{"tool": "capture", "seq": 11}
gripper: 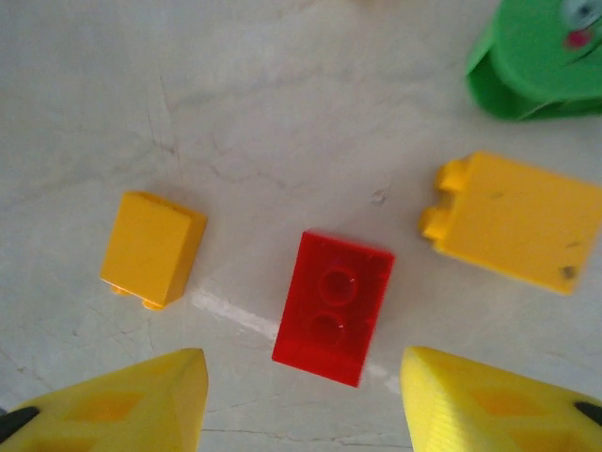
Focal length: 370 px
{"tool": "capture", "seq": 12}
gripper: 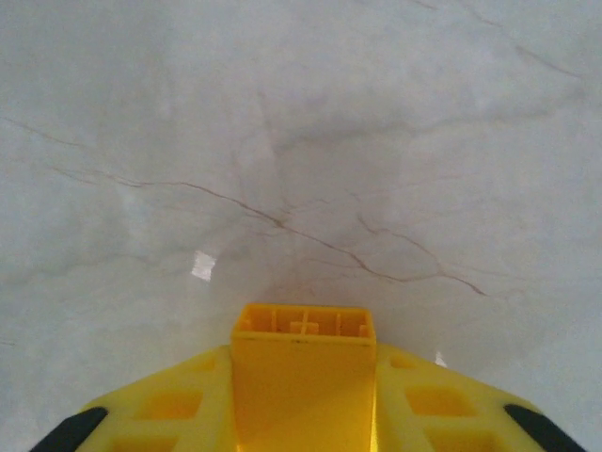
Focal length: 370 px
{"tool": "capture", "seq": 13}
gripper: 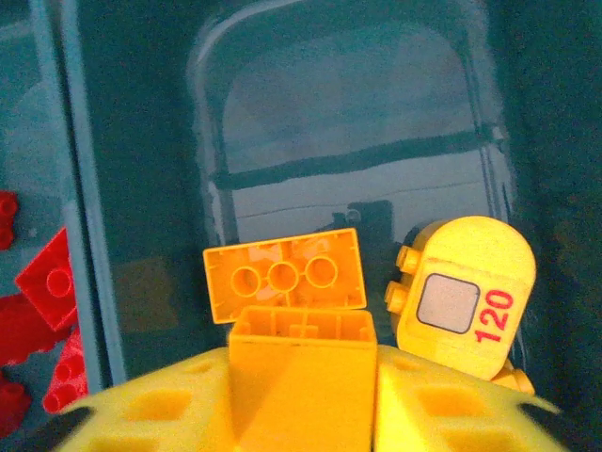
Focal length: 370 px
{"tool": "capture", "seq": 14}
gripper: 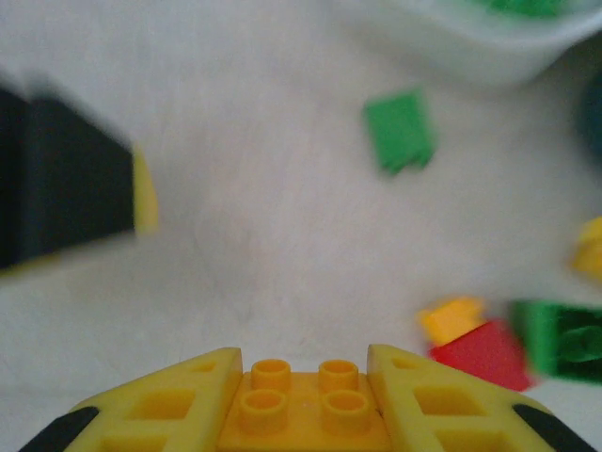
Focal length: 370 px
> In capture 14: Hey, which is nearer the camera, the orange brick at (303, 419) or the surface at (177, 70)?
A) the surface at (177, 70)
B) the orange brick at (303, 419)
B
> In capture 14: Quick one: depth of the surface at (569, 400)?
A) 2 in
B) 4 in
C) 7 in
C
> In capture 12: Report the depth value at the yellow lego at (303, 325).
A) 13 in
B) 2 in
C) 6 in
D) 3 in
D
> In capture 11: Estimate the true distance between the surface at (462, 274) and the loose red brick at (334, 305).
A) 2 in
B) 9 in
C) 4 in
A
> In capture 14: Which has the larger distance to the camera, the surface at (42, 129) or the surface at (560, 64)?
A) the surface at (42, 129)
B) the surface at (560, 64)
B
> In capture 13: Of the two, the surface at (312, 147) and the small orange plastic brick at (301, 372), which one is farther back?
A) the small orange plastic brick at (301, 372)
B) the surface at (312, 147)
B
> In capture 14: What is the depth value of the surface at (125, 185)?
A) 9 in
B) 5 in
B
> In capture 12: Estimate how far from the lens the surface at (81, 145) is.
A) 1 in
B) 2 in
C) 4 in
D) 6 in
C
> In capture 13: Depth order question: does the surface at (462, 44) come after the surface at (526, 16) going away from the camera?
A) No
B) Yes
B
